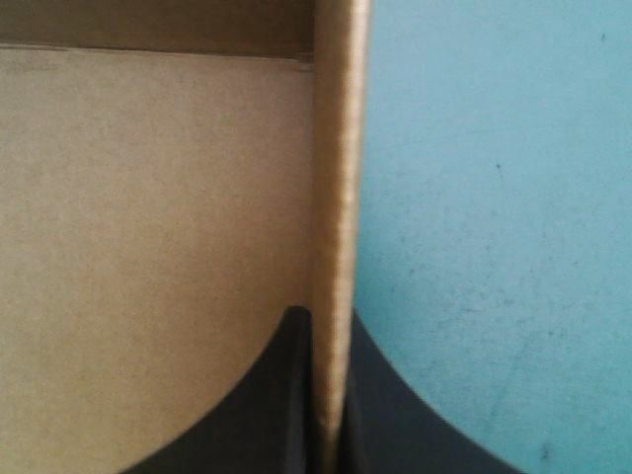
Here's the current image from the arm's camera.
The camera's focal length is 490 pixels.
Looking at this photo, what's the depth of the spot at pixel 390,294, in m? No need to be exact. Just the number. 0.25
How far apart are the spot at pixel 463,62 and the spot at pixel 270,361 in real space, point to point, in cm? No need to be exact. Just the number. 22
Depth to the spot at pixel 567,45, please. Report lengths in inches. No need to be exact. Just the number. 10
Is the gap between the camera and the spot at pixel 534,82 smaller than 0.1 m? No
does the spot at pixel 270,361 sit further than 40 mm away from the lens Yes
